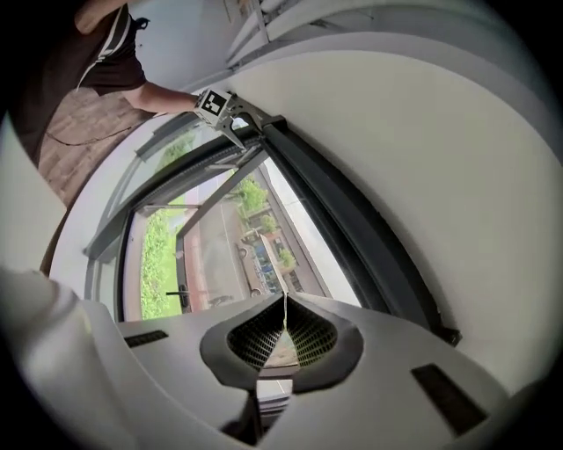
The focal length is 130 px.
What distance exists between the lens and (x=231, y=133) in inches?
13.42

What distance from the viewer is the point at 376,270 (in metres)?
0.205

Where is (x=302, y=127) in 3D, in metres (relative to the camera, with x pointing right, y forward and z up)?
(0.061, 0.388, 0.344)

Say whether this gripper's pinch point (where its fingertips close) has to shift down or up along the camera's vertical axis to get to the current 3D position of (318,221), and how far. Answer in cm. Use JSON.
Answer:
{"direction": "up", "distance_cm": 6.6}

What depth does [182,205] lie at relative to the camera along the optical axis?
585 mm

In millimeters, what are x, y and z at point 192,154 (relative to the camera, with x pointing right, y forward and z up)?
(-385, 444, 308)

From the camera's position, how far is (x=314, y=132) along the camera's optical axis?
0.339m

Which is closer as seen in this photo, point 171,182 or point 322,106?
point 322,106

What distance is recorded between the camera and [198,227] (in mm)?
675

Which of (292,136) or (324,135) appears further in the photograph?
(292,136)

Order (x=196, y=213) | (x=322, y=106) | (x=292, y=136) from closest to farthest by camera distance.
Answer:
1. (x=322, y=106)
2. (x=292, y=136)
3. (x=196, y=213)

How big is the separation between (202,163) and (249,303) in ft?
1.897

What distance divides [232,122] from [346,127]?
1.035 ft

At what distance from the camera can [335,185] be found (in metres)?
0.285

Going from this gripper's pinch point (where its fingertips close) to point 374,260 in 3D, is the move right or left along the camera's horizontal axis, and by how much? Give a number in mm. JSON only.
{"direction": "right", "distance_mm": 172}

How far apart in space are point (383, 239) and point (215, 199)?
2.258 ft

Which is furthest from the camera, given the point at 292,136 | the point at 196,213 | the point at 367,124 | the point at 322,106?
the point at 196,213

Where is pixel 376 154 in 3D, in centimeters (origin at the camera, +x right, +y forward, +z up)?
(16.9, 19.4, 13.5)

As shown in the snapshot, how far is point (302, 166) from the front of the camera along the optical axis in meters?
0.334

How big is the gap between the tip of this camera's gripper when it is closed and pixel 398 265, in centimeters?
23.7

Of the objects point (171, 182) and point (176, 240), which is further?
point (176, 240)

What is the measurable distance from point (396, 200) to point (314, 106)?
0.307 meters

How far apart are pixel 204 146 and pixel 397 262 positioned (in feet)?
2.376

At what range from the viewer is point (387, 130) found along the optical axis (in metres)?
0.149

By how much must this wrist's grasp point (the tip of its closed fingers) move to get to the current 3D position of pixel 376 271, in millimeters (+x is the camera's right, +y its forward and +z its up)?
(172, 98, -25)

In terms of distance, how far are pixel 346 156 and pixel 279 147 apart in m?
0.226

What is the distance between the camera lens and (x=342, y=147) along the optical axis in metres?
0.271
